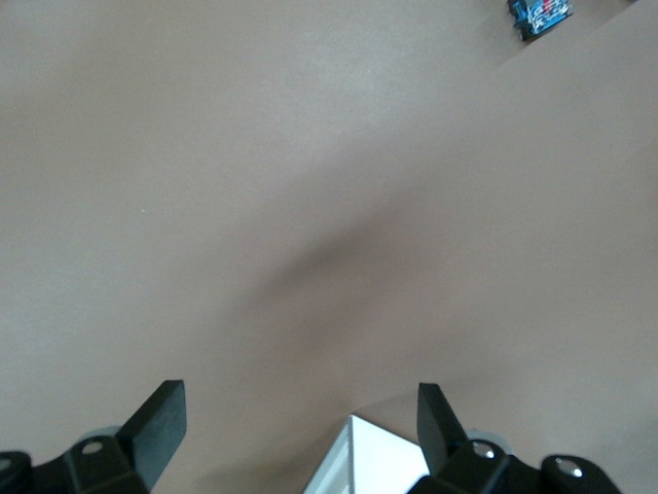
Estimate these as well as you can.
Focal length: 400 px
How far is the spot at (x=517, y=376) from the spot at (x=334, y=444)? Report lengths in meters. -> 0.233 m
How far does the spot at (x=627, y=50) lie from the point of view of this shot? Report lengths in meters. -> 0.366 m
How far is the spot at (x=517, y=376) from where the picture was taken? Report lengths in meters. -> 0.461 m
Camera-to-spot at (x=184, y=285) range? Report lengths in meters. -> 0.444 m
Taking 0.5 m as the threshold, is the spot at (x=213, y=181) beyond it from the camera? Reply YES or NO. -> NO
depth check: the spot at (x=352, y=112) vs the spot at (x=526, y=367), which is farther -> the spot at (x=526, y=367)
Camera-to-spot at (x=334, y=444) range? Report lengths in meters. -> 0.487 m
